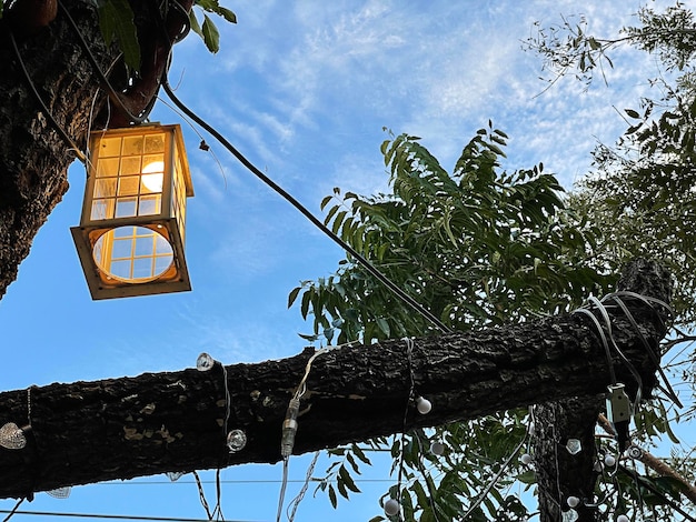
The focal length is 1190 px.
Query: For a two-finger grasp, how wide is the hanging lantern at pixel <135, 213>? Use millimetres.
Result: Approximately 154mm
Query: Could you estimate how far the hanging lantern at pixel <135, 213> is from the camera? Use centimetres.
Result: Approximately 176.5cm
